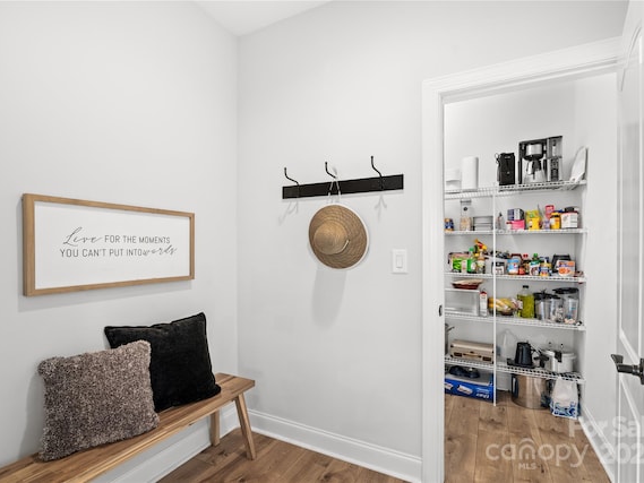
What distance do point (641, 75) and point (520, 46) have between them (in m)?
0.77

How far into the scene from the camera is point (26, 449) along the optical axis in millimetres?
1428

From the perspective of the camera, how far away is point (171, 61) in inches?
79.8

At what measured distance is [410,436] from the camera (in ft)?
6.18

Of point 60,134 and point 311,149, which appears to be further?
point 311,149

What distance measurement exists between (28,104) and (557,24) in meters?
2.22

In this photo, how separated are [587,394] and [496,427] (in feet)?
2.32

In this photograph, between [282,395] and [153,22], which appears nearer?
[153,22]

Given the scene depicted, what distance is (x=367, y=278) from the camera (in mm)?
2014

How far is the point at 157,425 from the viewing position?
1566 millimetres

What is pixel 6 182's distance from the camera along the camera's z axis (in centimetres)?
137

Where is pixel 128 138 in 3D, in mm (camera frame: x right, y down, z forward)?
(-956, -509, 1807)

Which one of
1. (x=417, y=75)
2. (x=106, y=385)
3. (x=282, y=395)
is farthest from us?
(x=282, y=395)

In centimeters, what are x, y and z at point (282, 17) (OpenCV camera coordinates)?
(-25, -139, 227)

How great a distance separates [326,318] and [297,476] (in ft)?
2.71

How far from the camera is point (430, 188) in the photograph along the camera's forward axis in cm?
181

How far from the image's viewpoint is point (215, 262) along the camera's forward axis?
2304 millimetres

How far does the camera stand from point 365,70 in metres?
2.02

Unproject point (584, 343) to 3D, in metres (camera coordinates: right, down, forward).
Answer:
(1.93, 0.75, 2.66)

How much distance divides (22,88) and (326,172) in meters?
1.40

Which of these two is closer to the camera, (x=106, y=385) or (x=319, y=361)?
(x=106, y=385)

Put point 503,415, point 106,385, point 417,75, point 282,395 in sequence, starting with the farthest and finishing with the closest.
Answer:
point 503,415, point 282,395, point 417,75, point 106,385

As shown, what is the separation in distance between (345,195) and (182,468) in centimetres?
175
